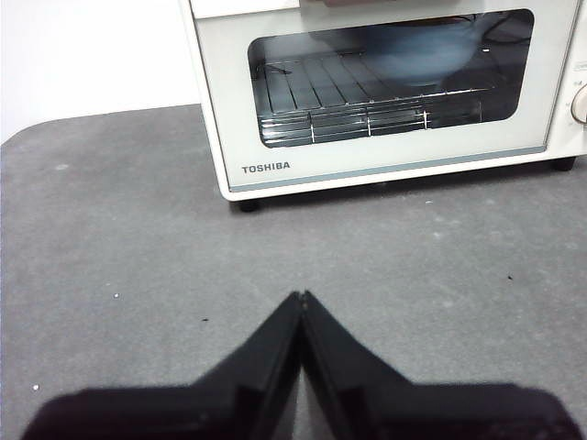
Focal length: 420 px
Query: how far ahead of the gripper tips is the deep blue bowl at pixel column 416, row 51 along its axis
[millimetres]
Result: 246 millimetres.
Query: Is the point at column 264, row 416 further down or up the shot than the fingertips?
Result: Down.
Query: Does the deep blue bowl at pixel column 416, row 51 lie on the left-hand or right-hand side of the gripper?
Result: Right.
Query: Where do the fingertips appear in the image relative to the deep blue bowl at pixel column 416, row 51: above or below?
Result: Below.
